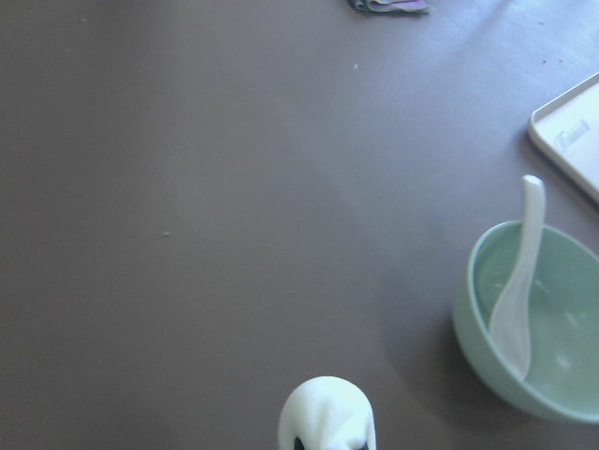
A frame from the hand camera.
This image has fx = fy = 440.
Q1. Using depth, how far is the point at (547, 236) from the point at (299, 54)?
A1. About 31.3 centimeters.

Q2. Measure the point at (72, 396) to the point at (63, 343), straight line.
A2. About 3.0 centimeters.

Q3. How far away does the point at (403, 121) sit from the point where this was shot?
A3. About 47.1 centimeters.

Q4. Kindly provide the distance between the point at (403, 121) and the point at (38, 320).
A4. About 38.2 centimeters.

Q5. i need the depth for the point at (63, 343)
A5. About 24.1 centimeters.

Q6. Who's closer to the camera, the point at (38, 320) or the point at (299, 54)?
A6. The point at (38, 320).

Q7. Depth of the point at (24, 37) from the viewer?
A7. About 36.1 centimeters.

Q8. Camera-to-point at (72, 396) range?
A8. About 22.9 centimeters.

